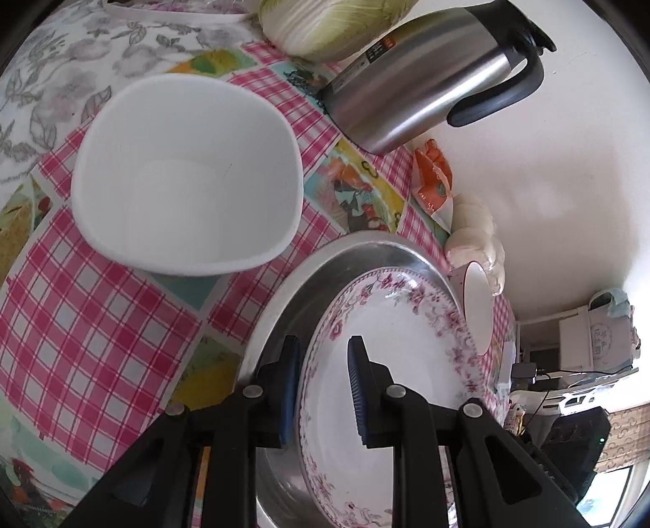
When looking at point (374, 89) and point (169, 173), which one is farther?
point (374, 89)

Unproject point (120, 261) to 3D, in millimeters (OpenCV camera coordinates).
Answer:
(-70, -2, 67)

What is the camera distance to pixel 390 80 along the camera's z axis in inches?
8.28

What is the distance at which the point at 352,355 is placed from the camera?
101mm

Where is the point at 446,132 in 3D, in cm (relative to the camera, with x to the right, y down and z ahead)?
(22.6, -24.8, 39.5)

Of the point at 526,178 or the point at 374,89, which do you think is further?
the point at 526,178

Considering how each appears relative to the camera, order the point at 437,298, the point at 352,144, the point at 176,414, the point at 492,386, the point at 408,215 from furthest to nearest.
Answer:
the point at 492,386
the point at 408,215
the point at 352,144
the point at 437,298
the point at 176,414

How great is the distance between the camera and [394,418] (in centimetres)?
6.5

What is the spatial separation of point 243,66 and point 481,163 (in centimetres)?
44.8

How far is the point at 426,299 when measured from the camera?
177 millimetres

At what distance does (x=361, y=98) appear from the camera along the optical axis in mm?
238

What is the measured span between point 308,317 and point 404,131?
25.6cm

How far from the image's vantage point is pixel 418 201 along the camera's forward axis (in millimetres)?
323

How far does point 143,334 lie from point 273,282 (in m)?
0.093

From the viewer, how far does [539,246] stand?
0.478m

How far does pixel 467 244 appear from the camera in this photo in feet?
1.035

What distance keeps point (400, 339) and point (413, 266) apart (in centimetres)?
5.3

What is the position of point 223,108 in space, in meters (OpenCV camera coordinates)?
(-0.058, -0.091, 0.119)

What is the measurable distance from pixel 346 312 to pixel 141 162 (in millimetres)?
157

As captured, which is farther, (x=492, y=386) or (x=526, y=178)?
(x=492, y=386)

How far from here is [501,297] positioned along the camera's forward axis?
20.91 inches

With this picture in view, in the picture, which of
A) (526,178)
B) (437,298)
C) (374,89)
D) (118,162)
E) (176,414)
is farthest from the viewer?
(526,178)

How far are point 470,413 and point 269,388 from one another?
0.066 m
